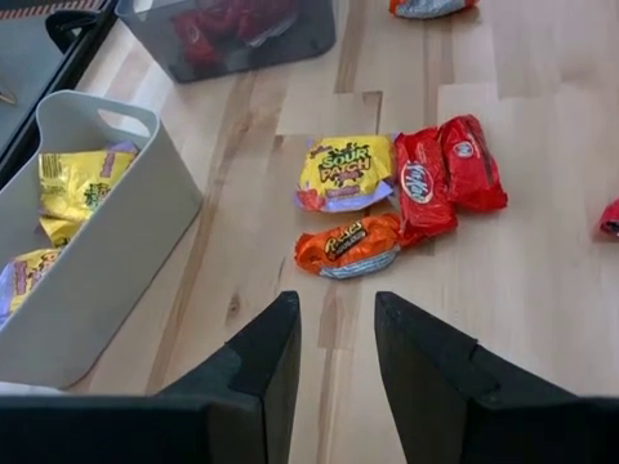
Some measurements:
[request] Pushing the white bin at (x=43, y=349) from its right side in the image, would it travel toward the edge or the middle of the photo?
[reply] The edge
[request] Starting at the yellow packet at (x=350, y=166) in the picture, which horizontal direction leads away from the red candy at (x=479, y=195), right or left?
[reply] Left
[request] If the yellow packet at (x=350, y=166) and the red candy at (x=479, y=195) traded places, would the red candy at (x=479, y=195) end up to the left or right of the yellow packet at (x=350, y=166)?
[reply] Left
